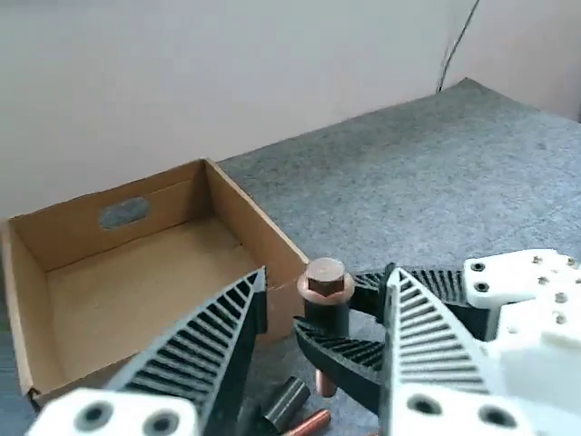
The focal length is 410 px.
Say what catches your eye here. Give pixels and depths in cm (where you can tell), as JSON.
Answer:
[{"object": "loose dark sleeve", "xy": [288, 399], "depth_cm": 28.7}, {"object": "loose copper bolt", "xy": [307, 424]}, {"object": "box", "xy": [246, 227], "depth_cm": 40.9}]

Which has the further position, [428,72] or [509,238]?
[428,72]

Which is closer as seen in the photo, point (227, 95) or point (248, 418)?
point (248, 418)

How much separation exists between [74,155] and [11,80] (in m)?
0.10

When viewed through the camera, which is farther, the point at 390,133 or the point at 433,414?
the point at 390,133

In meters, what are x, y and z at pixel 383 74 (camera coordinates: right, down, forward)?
(0.150, -0.226, 0.659)

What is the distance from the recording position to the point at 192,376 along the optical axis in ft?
0.29

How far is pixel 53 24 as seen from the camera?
1.351 ft

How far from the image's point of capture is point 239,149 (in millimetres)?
585

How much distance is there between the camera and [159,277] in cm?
40.9

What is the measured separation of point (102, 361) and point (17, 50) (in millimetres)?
316

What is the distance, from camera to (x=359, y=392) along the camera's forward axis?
149mm

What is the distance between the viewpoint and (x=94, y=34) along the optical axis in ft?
1.42

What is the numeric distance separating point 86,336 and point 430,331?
344mm

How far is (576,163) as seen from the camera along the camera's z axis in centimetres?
50.8

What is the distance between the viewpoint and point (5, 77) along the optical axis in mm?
414

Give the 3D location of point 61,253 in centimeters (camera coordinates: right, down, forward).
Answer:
(-23.8, 3.9, 42.8)

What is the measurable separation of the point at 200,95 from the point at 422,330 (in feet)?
1.57
